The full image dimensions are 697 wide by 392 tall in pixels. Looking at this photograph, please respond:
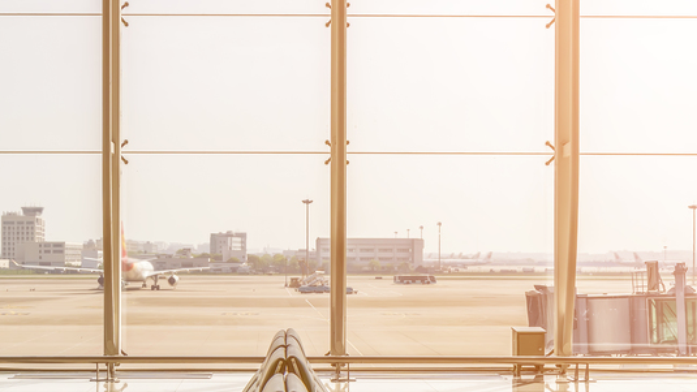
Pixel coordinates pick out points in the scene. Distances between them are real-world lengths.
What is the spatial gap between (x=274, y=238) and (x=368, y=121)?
1.58 metres

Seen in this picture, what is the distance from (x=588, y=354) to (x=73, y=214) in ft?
18.6

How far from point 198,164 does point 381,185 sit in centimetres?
192

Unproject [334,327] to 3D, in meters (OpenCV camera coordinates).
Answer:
(-0.16, 1.40, 9.09)

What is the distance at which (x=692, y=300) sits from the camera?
10.5 metres

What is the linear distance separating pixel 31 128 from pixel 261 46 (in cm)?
255

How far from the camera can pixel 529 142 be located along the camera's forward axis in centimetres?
947

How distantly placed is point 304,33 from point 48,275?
3728mm

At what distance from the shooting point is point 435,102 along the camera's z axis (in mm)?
9397

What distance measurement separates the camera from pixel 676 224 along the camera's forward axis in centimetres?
977

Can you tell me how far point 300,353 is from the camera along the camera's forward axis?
399cm

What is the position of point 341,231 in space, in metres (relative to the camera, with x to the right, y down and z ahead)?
(-0.08, 0.39, 9.17)

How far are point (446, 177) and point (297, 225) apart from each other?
1.66m

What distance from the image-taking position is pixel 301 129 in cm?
922

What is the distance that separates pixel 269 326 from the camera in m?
10.1

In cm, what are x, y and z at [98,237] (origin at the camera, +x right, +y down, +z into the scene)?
(-263, 44, 900)

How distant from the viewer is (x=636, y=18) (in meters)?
9.67

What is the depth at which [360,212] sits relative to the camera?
9.25 meters
